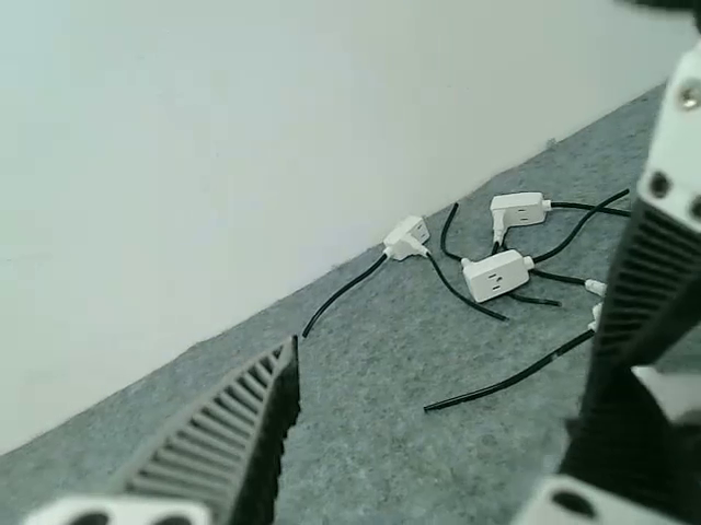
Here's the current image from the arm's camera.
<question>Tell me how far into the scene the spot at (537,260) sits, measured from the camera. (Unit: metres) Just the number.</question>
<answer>0.447</answer>
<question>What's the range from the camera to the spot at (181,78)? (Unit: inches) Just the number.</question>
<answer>18.2</answer>
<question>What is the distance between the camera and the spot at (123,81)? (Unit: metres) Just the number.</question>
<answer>0.448</answer>
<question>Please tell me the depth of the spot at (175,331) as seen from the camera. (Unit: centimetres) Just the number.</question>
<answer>55.4</answer>
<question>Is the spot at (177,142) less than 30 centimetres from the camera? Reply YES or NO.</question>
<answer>NO</answer>
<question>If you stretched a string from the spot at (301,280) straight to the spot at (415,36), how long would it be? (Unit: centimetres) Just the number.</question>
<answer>29.3</answer>
